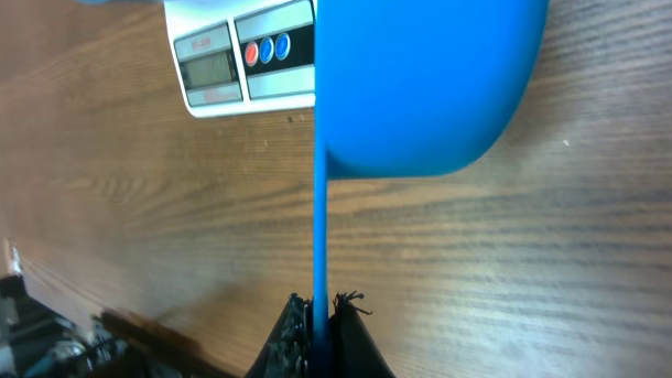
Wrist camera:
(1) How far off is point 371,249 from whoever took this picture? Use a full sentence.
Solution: The camera sees point 371,249 at a depth of 0.241 meters.
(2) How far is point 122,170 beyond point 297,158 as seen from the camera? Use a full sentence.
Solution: Relative to the camera, point 122,170 is deeper than point 297,158 by 0.150 meters.
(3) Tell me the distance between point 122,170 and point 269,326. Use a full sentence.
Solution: The 3D distance between point 122,170 and point 269,326 comes to 0.256 meters.
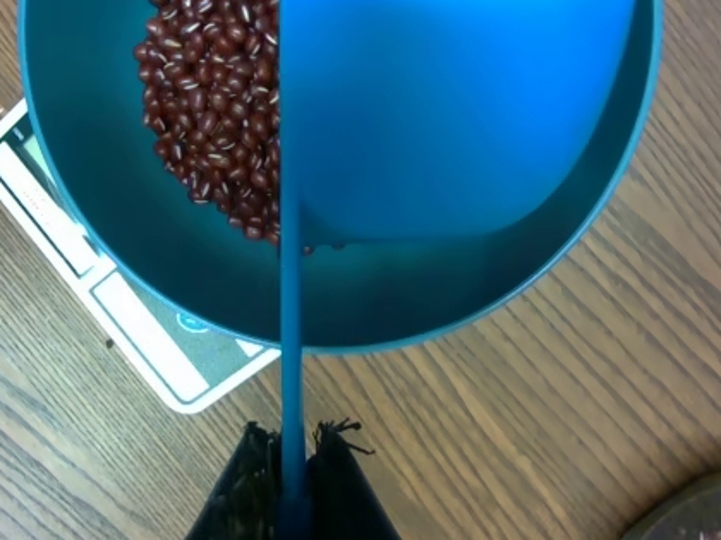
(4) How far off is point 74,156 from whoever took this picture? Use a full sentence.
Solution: The camera sees point 74,156 at a depth of 0.151 meters.
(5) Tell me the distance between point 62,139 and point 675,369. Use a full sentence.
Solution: The 3D distance between point 62,139 and point 675,369 comes to 0.268 meters.
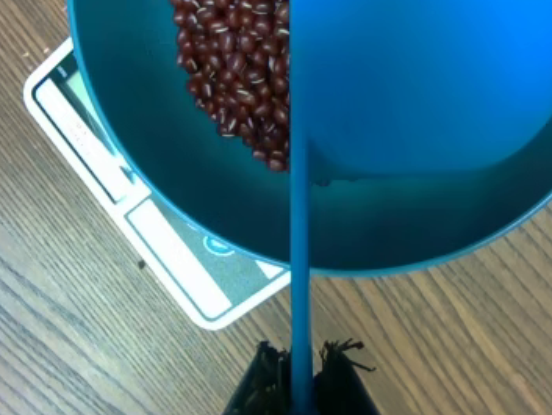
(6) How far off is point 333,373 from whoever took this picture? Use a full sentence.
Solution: The camera sees point 333,373 at a depth of 0.080 meters.
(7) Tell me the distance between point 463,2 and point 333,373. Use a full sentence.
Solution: The 3D distance between point 463,2 and point 333,373 comes to 0.130 meters.
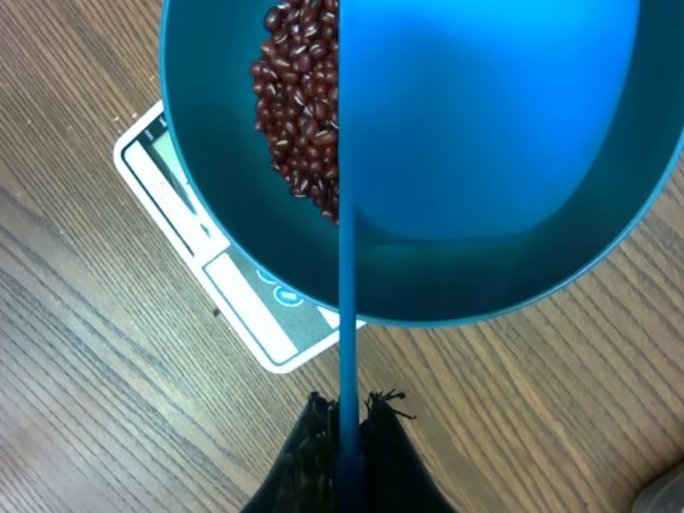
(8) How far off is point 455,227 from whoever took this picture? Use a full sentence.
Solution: The camera sees point 455,227 at a depth of 0.186 meters.
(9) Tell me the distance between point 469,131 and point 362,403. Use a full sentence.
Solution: The 3D distance between point 469,131 and point 362,403 comes to 0.162 meters.
